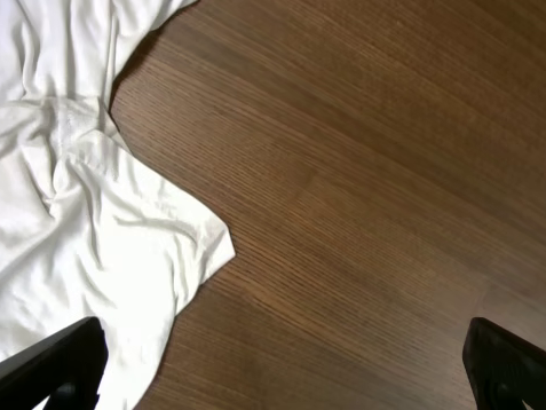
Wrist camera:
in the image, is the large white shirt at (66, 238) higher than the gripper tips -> yes
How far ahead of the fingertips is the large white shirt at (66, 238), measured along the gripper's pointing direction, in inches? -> 4.6 inches
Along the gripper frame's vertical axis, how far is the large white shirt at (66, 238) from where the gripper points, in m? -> 0.042 meters down
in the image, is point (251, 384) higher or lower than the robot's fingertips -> lower
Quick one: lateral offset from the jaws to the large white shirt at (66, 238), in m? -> 0.130 meters left
